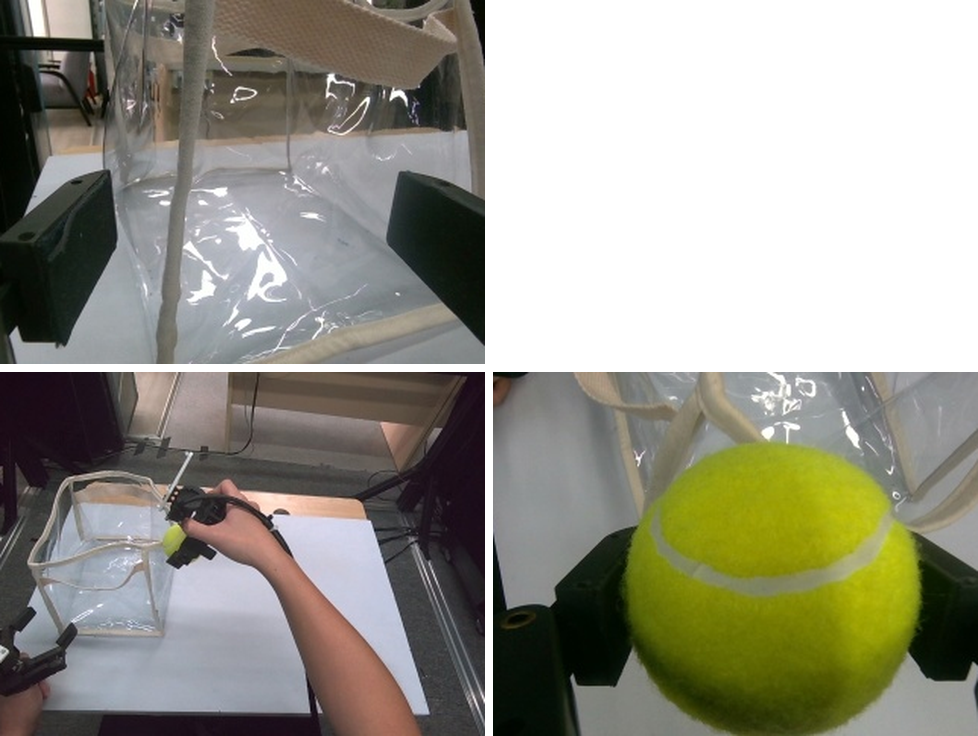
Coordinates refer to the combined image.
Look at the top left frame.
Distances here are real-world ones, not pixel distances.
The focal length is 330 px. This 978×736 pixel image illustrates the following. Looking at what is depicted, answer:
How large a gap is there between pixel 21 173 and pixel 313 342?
1218mm

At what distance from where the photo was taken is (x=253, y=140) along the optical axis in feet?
1.465

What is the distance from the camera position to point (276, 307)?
0.201 metres

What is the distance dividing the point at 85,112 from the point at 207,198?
8.408 feet

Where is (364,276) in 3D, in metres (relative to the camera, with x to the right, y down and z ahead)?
(0.084, 0.066, 0.235)

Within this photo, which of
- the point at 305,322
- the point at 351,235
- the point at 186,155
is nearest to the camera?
the point at 186,155

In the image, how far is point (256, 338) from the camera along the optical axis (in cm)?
17.8

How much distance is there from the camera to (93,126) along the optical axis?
2.583 m

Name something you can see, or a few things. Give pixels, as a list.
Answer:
- clear bag (261,228)

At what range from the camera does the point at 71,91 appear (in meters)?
2.365

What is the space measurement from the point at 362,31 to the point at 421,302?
0.568ft

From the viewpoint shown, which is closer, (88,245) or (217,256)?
(88,245)

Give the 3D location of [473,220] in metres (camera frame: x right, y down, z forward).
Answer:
(0.055, 0.009, 0.082)

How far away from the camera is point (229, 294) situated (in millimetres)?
207

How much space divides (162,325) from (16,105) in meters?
1.159

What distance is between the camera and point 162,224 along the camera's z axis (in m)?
0.274

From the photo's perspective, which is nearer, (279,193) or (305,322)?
(305,322)

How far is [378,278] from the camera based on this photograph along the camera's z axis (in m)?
0.234
